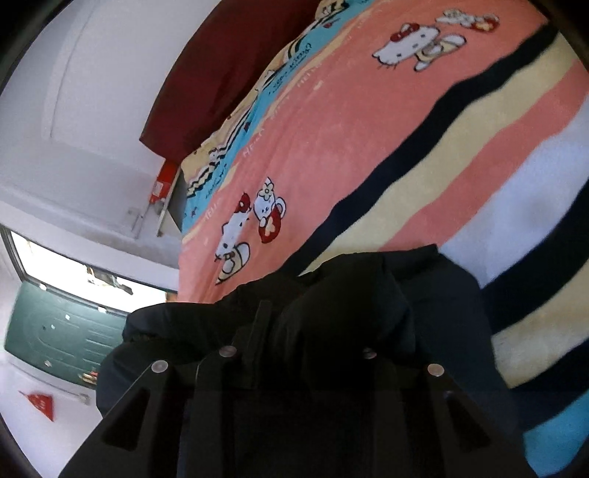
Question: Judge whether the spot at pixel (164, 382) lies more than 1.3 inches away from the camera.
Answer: Yes

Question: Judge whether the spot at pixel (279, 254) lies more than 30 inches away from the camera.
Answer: No

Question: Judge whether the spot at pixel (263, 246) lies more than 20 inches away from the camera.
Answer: No

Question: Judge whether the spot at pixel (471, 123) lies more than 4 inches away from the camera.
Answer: Yes

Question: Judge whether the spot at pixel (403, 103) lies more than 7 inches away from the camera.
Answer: Yes

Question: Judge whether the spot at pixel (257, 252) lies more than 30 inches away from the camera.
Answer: No

